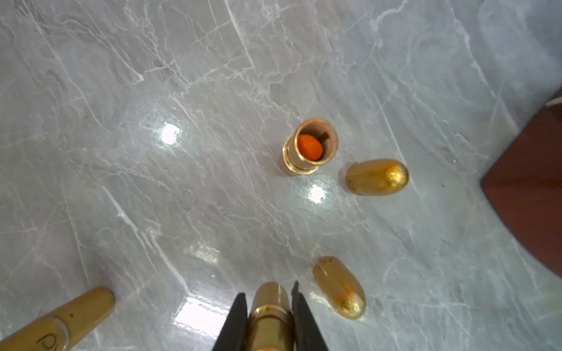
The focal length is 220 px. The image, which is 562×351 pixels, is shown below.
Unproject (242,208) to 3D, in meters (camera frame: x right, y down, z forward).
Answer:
(-0.024, 0.019, 0.136)

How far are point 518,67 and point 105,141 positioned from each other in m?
0.268

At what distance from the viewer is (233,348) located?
65 mm

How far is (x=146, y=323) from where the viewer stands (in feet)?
0.420

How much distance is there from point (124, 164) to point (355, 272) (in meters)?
0.154

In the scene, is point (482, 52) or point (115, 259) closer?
point (115, 259)

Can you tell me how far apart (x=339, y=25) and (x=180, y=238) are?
16.0cm

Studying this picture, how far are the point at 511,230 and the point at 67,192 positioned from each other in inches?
10.78

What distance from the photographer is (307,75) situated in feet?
0.472

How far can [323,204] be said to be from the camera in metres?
0.140

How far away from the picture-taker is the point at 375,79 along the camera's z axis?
0.147m

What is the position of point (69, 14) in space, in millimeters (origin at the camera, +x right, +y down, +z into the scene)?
(-132, -94, 134)

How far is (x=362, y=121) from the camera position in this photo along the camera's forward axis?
0.145m

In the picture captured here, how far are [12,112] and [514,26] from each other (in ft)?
1.064

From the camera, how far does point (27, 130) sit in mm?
128

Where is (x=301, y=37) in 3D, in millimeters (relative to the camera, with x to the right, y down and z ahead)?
(12, -82, 145)

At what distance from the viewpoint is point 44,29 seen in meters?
0.132

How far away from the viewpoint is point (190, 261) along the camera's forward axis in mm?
132

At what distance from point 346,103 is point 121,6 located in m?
0.152

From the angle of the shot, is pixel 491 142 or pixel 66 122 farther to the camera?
pixel 491 142

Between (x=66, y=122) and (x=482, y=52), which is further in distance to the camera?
(x=482, y=52)
